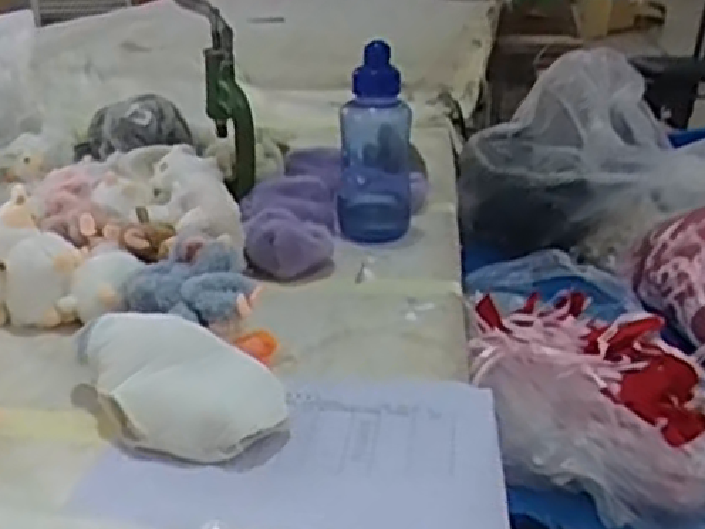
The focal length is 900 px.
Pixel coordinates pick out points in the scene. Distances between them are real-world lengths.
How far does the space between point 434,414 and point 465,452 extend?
0.060 metres

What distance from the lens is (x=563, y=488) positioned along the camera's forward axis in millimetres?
917

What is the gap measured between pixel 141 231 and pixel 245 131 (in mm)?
207

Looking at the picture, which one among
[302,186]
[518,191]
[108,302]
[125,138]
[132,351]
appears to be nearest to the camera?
[132,351]

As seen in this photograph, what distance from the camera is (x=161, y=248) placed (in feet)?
2.955

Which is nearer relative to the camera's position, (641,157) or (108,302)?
(108,302)

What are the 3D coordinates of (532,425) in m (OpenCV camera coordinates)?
(0.181, 0.162, 0.910)

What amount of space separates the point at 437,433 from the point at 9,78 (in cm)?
98.2

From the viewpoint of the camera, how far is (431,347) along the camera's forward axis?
2.724ft

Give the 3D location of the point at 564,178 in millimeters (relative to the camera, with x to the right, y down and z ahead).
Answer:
(324, -131, 1382)

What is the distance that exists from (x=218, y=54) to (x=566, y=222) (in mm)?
588

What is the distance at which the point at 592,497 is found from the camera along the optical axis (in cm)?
85.6

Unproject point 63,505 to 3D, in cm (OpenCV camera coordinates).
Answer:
(-20.0, 16.7, 61.5)

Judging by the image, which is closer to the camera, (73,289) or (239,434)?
(239,434)

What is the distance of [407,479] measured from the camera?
2.120 feet

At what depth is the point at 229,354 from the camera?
74.3 centimetres

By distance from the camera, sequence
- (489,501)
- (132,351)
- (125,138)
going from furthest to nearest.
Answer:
1. (125,138)
2. (132,351)
3. (489,501)

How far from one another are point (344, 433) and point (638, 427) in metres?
0.316

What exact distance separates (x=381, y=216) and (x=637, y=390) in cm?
36.1

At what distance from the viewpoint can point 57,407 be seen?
74.6 cm

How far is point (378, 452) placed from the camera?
0.679 metres

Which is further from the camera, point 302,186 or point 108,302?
point 302,186

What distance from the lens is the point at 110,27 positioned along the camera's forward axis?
6.766ft
